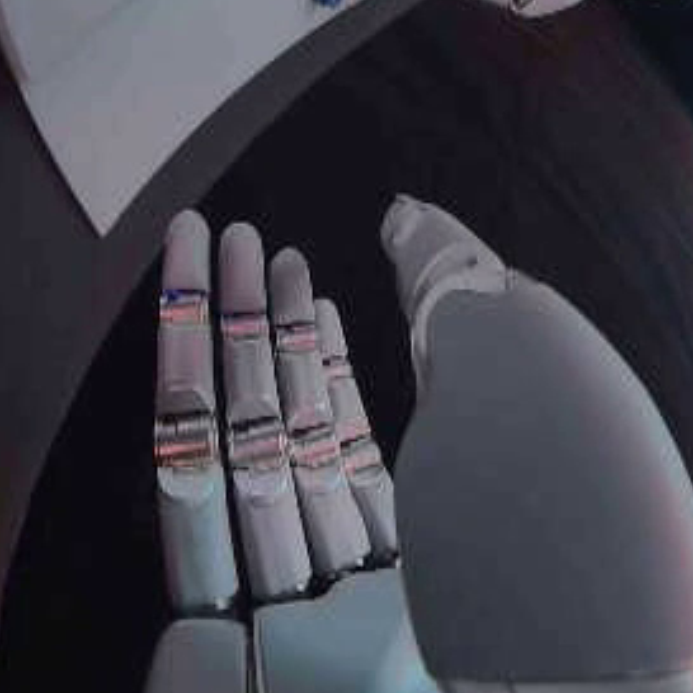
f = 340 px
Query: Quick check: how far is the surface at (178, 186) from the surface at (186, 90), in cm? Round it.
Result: 8 centimetres.
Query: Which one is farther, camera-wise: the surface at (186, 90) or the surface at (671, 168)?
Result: The surface at (671, 168).
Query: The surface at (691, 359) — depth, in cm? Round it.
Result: 93 centimetres.
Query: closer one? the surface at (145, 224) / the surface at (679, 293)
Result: The surface at (145, 224).
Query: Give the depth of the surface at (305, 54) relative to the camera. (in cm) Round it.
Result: 34 centimetres.
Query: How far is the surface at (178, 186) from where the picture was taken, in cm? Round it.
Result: 28 centimetres.
